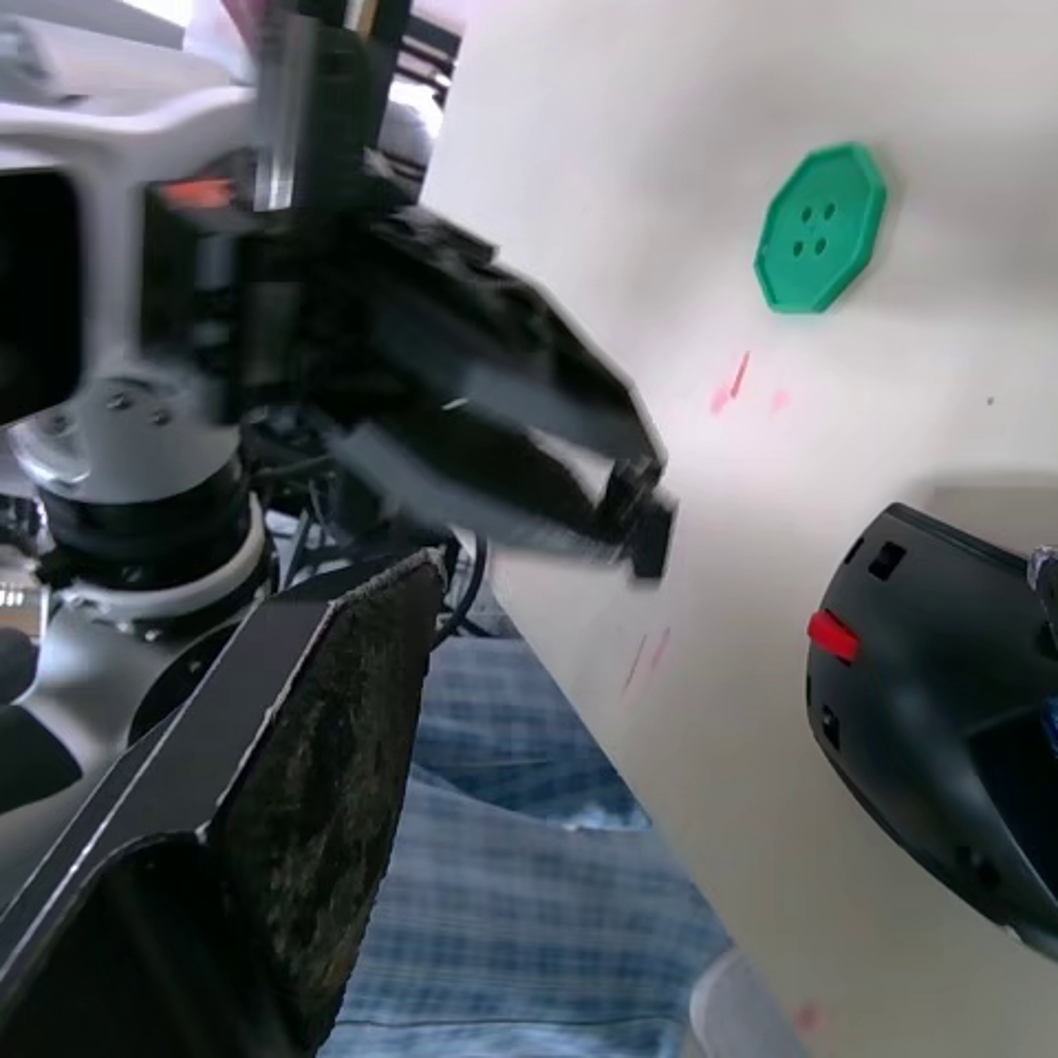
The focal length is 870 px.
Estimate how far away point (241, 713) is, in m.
0.062
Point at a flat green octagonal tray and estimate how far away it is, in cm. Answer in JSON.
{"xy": [823, 230], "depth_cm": 23.0}
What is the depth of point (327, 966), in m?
0.067
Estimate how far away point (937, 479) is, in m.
0.192
